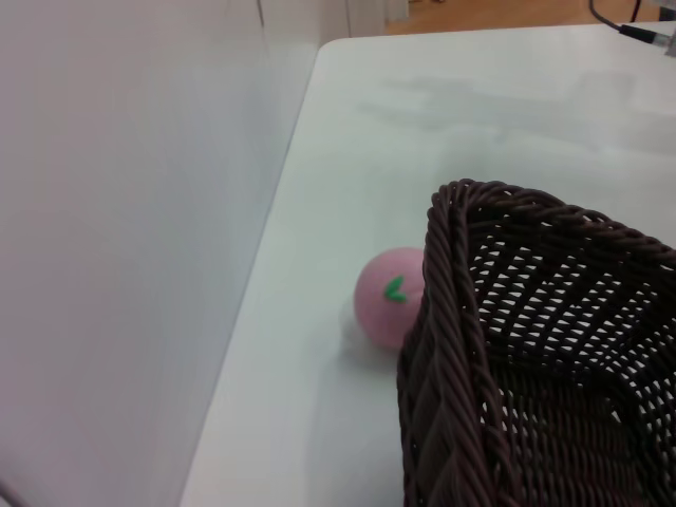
(1) The table at x=474, y=116 vs the pale wall at x=128, y=212: is the first one nearer the camera? (yes/no)
Solution: no
(2) The spot at pixel x=543, y=470 vs the spot at pixel x=391, y=290: is the first one nearer the camera? (yes/no)
Solution: yes
(3) The spot at pixel x=598, y=107 vs the spot at pixel x=91, y=391: is the first one nearer the camera? (yes/no)
Solution: no
(4) The spot at pixel x=337, y=24 vs the spot at pixel x=86, y=367: is the first one nearer the camera? (yes/no)
Solution: no
(5) Work out how far the spot at pixel x=119, y=136 is from the camera's viewpoint. Give it in inches.
Solution: 11.7 in
